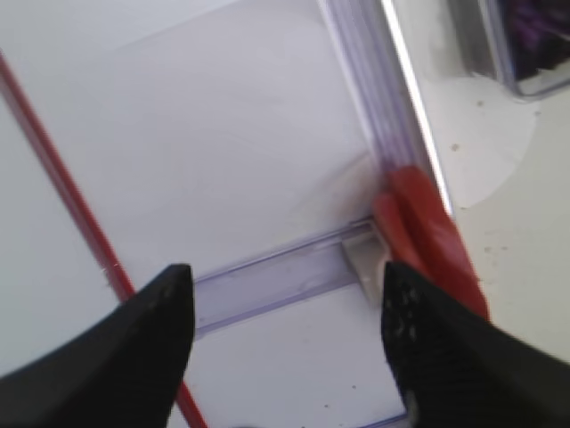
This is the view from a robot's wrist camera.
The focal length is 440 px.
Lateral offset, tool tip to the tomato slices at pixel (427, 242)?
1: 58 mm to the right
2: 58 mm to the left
1: 58 mm to the right
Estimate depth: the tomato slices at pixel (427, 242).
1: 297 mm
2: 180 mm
2: 180 mm
